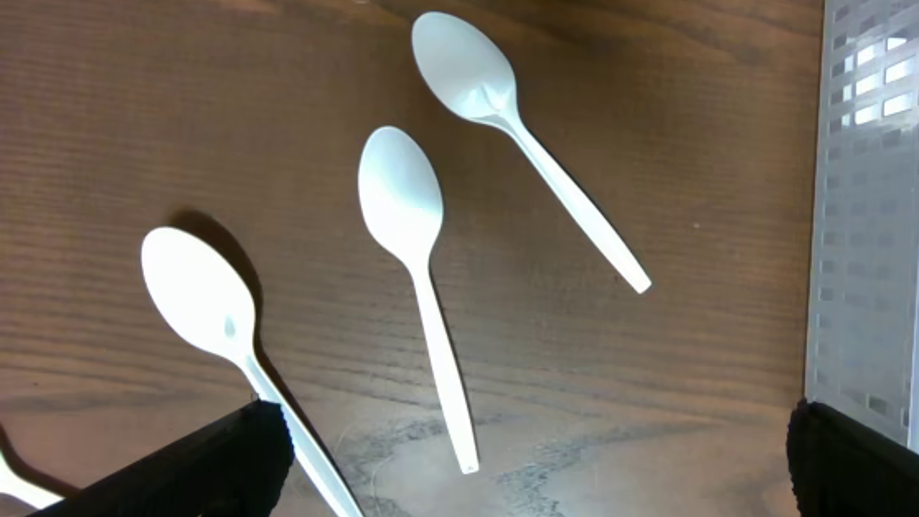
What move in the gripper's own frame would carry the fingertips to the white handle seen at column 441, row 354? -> Left 43 mm; down 88 mm; forward 135 mm.
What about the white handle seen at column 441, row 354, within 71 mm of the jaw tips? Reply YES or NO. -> NO.
